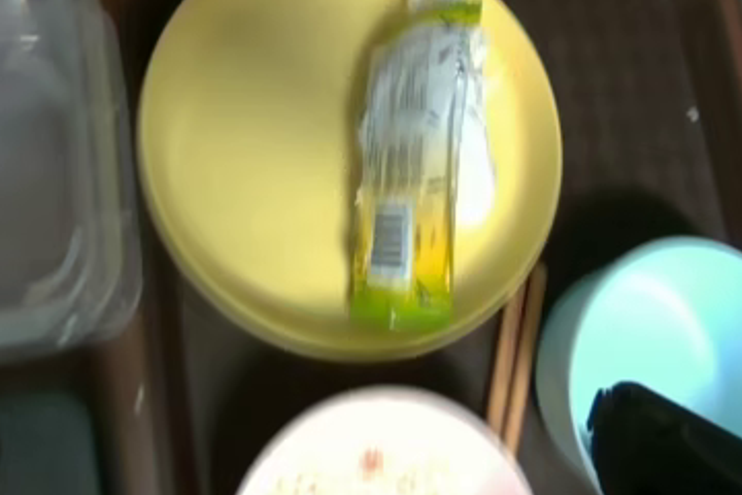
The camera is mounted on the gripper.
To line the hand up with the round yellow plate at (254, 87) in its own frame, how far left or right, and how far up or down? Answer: left by 15 mm; down by 20 mm
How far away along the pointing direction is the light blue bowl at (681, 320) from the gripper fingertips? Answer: 184 mm
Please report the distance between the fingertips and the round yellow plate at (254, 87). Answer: 218 mm
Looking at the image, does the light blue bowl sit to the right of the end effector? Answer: yes
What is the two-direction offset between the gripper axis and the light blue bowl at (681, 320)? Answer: right by 186 mm; down by 124 mm
